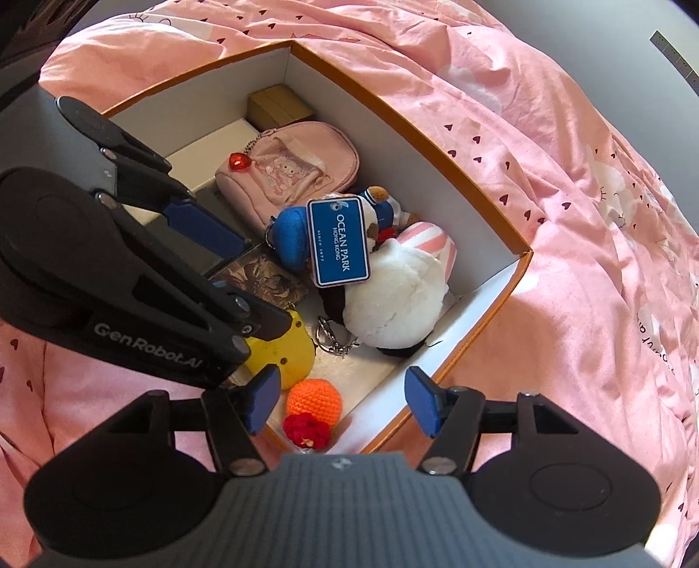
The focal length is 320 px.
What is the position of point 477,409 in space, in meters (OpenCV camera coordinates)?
(0.036, 0.031, 0.079)

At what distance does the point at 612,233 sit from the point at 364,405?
19.61 inches

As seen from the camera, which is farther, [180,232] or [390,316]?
[390,316]

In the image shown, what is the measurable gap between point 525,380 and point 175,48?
0.517m

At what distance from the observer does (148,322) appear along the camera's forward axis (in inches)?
2.81

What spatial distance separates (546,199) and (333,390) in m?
0.362

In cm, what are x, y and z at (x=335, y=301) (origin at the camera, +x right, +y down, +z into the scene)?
(-0.6, 0.6, 24.6)

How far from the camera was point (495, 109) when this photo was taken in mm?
440

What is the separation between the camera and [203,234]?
169mm

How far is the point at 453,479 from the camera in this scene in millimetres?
51

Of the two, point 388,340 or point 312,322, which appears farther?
point 312,322

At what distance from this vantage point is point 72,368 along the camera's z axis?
0.660 ft

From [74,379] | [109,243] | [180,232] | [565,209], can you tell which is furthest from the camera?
[565,209]

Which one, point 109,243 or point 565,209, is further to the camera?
point 565,209

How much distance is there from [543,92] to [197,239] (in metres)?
0.552

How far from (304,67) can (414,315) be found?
0.823 feet

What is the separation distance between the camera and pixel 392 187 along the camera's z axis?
0.937 ft

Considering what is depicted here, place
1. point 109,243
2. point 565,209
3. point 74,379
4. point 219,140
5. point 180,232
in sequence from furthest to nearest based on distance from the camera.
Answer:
point 565,209 > point 219,140 > point 74,379 > point 180,232 > point 109,243

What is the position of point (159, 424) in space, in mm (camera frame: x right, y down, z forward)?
(-46, 32, 67)

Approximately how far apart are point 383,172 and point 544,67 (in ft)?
1.457

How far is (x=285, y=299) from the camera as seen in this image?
25.5 cm

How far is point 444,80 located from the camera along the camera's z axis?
1.534ft

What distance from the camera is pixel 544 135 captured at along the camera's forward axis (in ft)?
1.324
